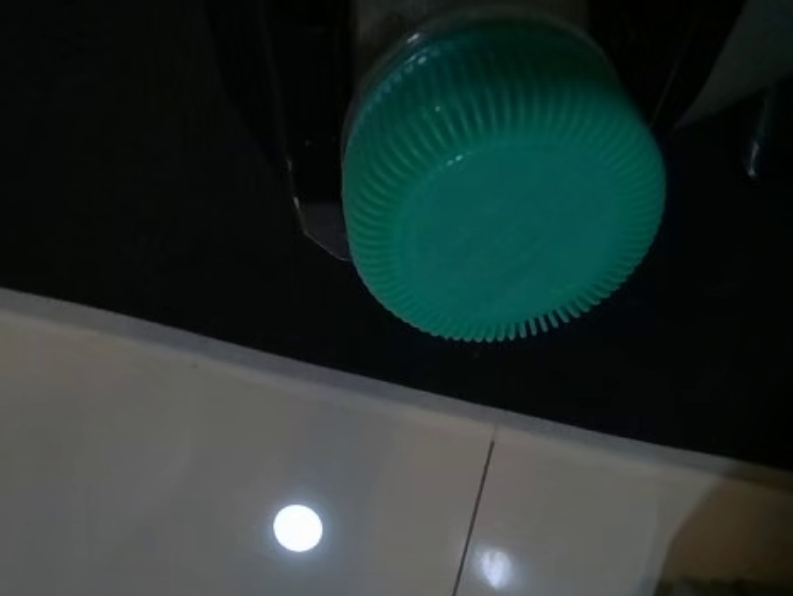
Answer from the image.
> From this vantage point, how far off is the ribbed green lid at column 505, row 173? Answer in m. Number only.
0.064
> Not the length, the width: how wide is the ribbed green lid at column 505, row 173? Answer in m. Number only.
0.031
